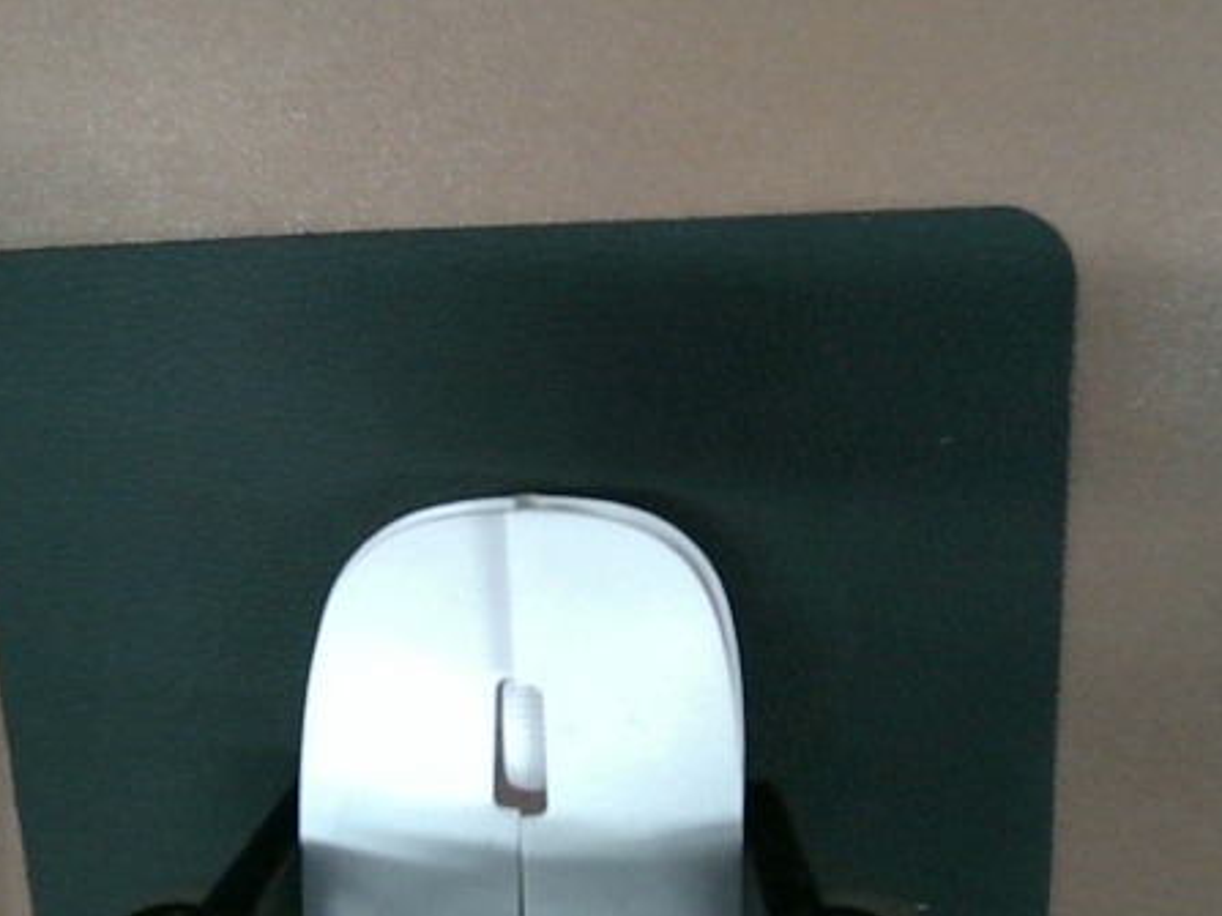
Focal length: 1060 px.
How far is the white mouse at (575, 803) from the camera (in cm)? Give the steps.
True span ≈ 5.7 cm
Endpoints: (302, 803), (742, 803)
Span in the image = 742 - 302 = 440 px
Depth = focal length × true span / span in the image = 1060 × 5.7 / 440 = 13.7 cm
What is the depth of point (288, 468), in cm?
15.5
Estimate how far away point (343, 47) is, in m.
0.145
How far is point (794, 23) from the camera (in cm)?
14.3
